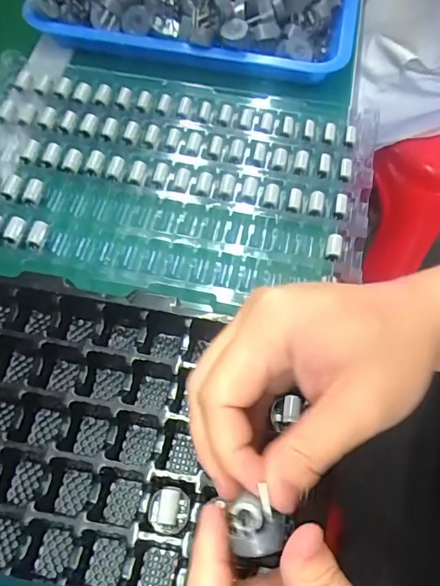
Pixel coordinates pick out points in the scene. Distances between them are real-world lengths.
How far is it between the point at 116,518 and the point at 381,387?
20.0cm

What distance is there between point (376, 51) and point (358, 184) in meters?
0.457

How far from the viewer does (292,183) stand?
0.422 metres

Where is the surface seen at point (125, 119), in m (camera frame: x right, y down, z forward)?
(-0.086, -0.155, 0.464)

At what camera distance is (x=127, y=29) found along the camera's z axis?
512 mm

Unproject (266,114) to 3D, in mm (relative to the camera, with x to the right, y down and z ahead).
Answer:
(45, -162, 465)

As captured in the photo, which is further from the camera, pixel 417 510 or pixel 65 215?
pixel 65 215

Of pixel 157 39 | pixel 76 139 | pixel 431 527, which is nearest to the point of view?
pixel 431 527

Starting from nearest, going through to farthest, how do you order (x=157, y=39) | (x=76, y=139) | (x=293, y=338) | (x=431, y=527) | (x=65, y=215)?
(x=293, y=338), (x=431, y=527), (x=65, y=215), (x=76, y=139), (x=157, y=39)

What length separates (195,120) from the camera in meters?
0.462

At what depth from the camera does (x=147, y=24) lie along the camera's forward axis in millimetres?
503

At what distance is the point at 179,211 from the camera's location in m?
0.411

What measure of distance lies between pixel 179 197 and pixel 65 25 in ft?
0.753

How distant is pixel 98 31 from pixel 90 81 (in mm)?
55

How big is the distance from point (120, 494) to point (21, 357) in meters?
0.128

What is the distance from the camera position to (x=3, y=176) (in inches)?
16.91

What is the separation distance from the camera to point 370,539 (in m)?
0.279

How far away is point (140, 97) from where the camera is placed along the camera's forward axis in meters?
0.480

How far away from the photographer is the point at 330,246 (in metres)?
0.384

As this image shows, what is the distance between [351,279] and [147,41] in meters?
0.319

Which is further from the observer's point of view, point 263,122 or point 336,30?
point 336,30

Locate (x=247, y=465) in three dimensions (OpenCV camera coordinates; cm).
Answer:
(1.1, 7.2, 18.2)
